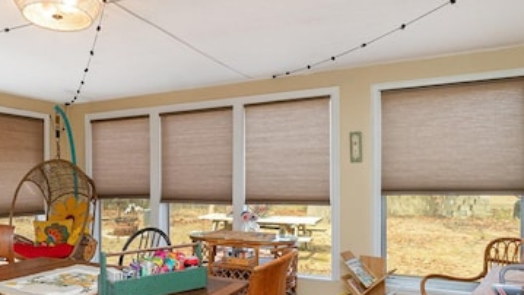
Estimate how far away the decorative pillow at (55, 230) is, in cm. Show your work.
Endpoints: (33, 231), (72, 230)
True span ≈ 36.7 cm
Span in pixels = √((72 − 33)² + (231 − 230)²) = 39 px
Focal length ≈ 410 px
Depth = focal length × true span / span in pixels = 410 × 36.7 / 39 = 385.8 cm
